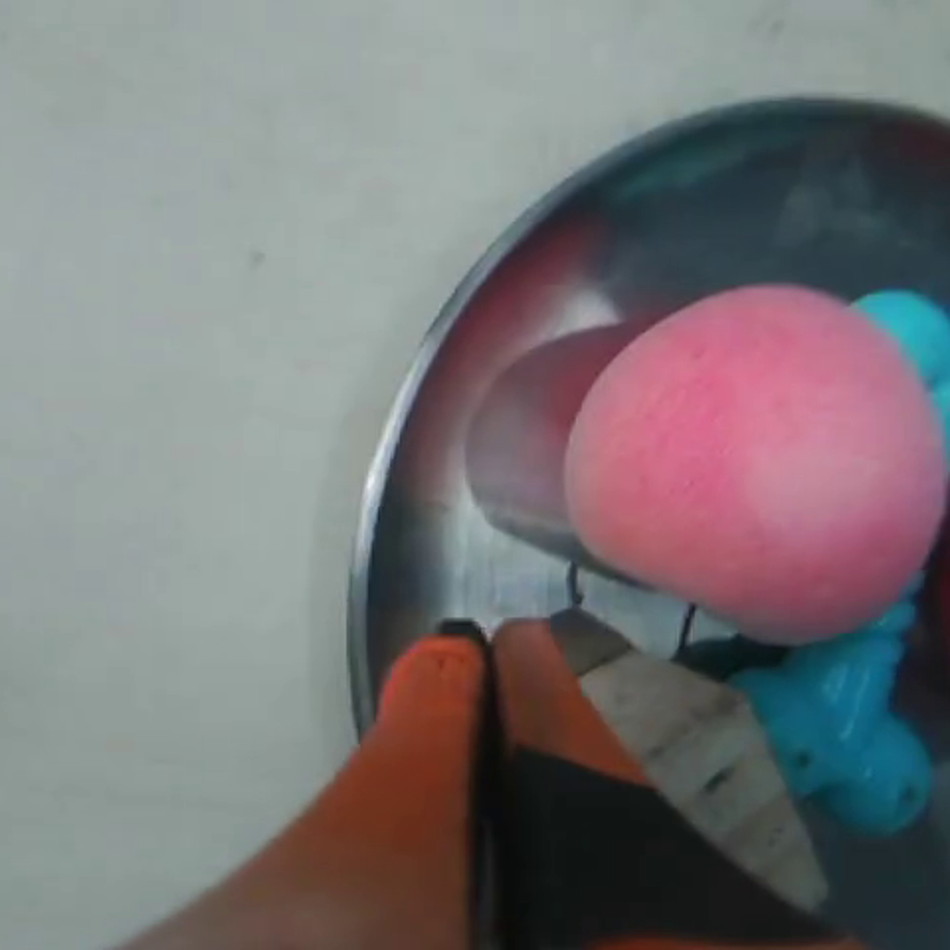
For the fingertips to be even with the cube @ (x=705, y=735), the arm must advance 61 mm.
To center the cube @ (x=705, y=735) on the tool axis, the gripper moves 43 mm to the right and 53 mm down.
